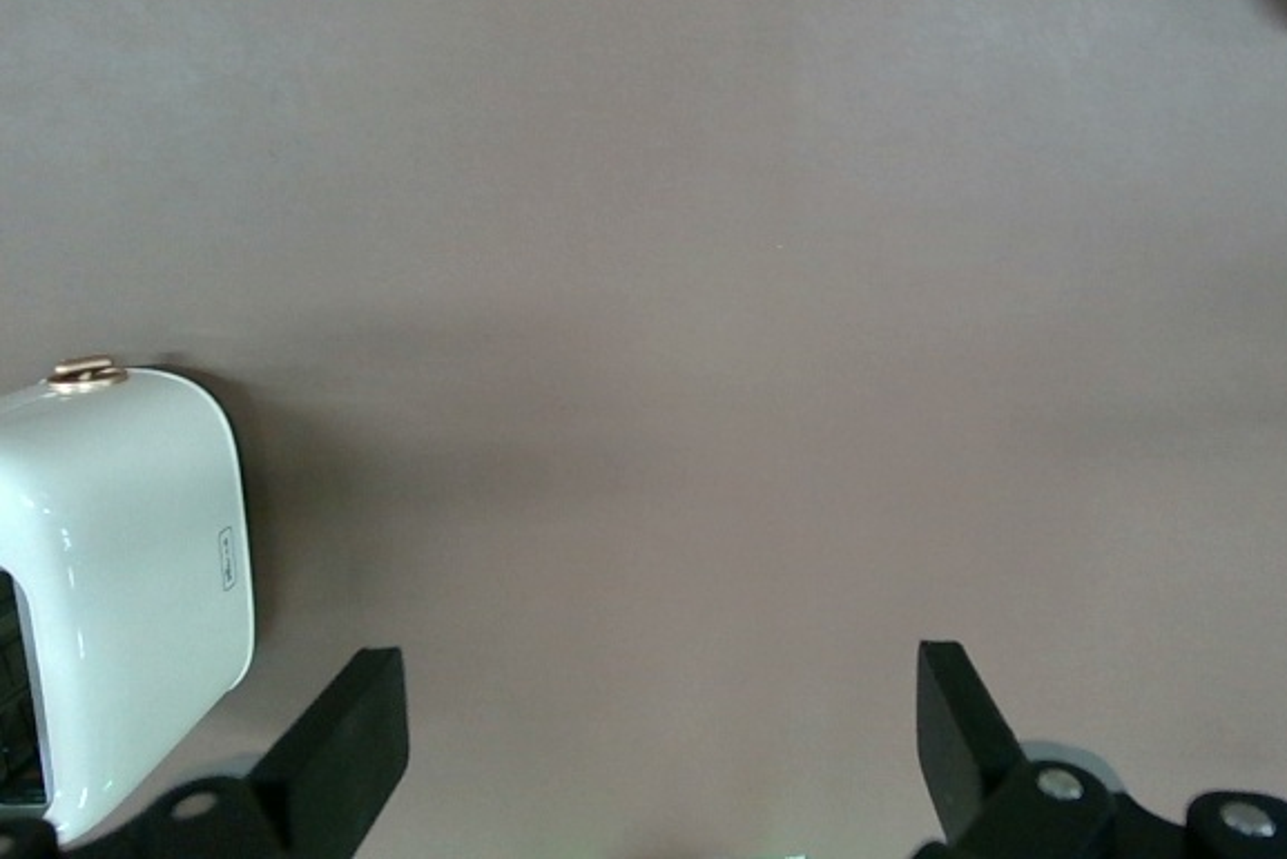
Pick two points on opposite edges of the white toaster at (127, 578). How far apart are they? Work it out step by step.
Physical size ≈ 23.9 cm
Edge pixels: (127, 371), (127, 795)
Size in pixels = 795 - 371 = 424 px
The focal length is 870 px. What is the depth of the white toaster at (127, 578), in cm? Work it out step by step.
Depth = focal length * physical size / size in pixels = 870 * 23.9 / 424 = 49.0 cm
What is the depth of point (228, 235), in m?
0.539
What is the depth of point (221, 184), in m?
0.532
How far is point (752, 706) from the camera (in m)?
0.619
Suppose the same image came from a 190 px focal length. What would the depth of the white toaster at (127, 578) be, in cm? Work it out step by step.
Depth = focal length * physical size / size in pixels = 190 * 23.9 / 424 = 10.7 cm
